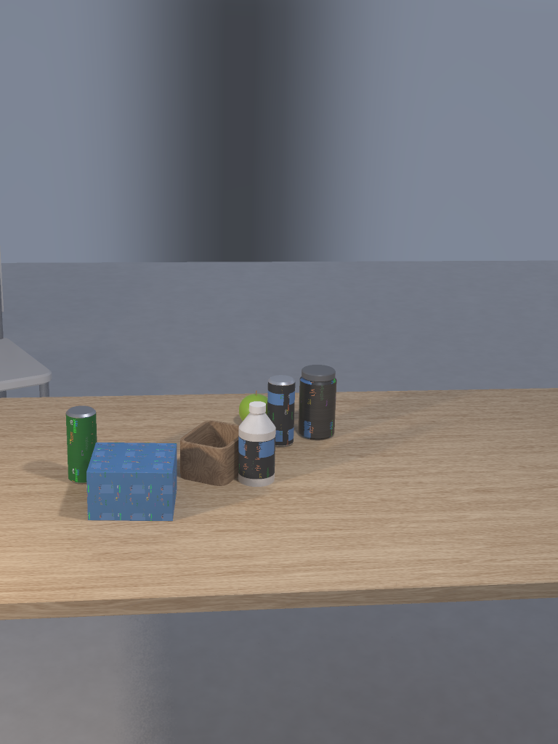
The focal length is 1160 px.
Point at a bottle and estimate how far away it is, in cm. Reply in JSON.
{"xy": [256, 447], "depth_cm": 207.4}
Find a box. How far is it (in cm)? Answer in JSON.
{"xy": [132, 482], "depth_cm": 193.3}
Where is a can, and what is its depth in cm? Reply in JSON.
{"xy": [282, 407], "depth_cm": 224.8}
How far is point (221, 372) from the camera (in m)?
4.810
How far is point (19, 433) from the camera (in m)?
2.314
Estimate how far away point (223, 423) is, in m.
2.195
